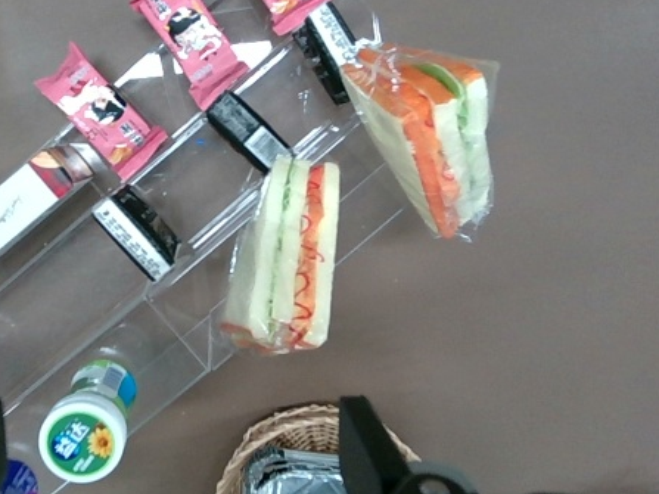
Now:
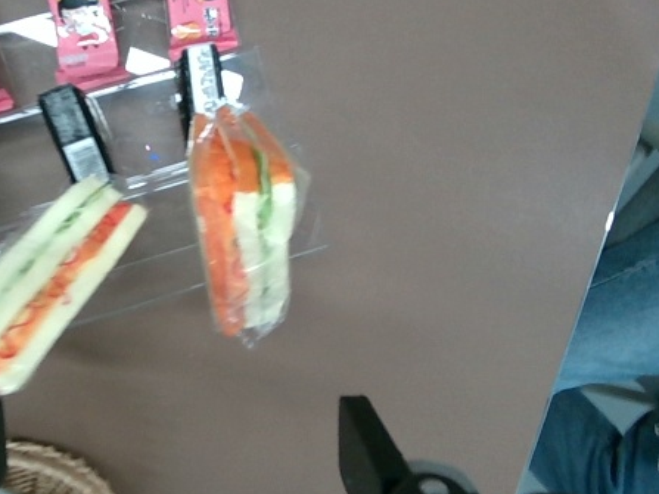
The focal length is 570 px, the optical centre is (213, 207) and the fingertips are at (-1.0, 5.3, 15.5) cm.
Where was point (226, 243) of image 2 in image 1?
[434, 155]
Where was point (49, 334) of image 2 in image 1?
[326, 288]
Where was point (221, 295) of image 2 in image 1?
[438, 203]
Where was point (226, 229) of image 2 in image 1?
[432, 142]
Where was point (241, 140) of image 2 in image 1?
[404, 66]
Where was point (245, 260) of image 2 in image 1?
[452, 163]
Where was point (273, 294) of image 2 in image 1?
[480, 184]
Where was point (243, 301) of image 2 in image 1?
[457, 201]
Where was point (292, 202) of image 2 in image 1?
[485, 94]
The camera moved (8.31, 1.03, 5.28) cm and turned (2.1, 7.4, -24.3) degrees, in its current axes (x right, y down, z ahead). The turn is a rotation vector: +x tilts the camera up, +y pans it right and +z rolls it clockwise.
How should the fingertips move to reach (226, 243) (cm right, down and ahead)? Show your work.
In image 1: (434, 155)
Lens distortion: small
With the camera's turn undone = (434, 155) rotated by (-2.1, -7.4, 24.3) degrees = (352, 254)
Parallax in x = 352 − 226 = 126 px
Pixels from centre = 352 − 213 = 139 px
Depth = (focal length × move right − pixels from centre × move ahead) ÷ parallax = (570 × 8.31 − 139 × 5.28) ÷ 126 = (4736.7 − 733.92) ÷ 126 = 4002.78 ÷ 126 = 31.8 cm
Right of the camera = (x − centre x) × depth ÷ focal length = (226 − 213) × 31.8 ÷ 570 = 0.7 cm
Down from the camera = (y − centre y) × depth ÷ focal length = (243 − 207) × 31.8 ÷ 570 = 2.0 cm
Offset = (right, down, depth) − fingertips = (0.7, 2.0, 31.8) − (-1.0, 5.3, 15.5) = (1.7, -3.3, 16.3) cm
Between the fingers? no
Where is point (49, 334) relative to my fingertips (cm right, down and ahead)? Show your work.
In image 1: (326, 288)
Lens distortion: small
With the camera's turn undone = (326, 288) rotated by (-2.1, -7.4, 24.3) degrees = (206, 332)
Parallax in x = 206 − 49 = 157 px
Pixels from centre = 206 − 213 = -7 px
Depth = (focal length × move right − pixels from centre × move ahead) ÷ parallax = (570 × 8.31 − (-7) × 5.28) ÷ 157 = (4736.7 − (-36.96)) ÷ 157 = 4773.66 ÷ 157 = 30.4 cm
Right of the camera = (x − centre x) × depth ÷ focal length = (49 − 213) × 30.4 ÷ 570 = -8.7 cm
Down from the camera = (y − centre y) × depth ÷ focal length = (334 − 207) × 30.4 ÷ 570 = 6.8 cm
Offset = (right, down, depth) − fingertips = (-8.7, 6.8, 30.4) − (-1.0, 5.3, 15.5) = (-7.7, 1.5, 14.9) cm
Between the fingers? no
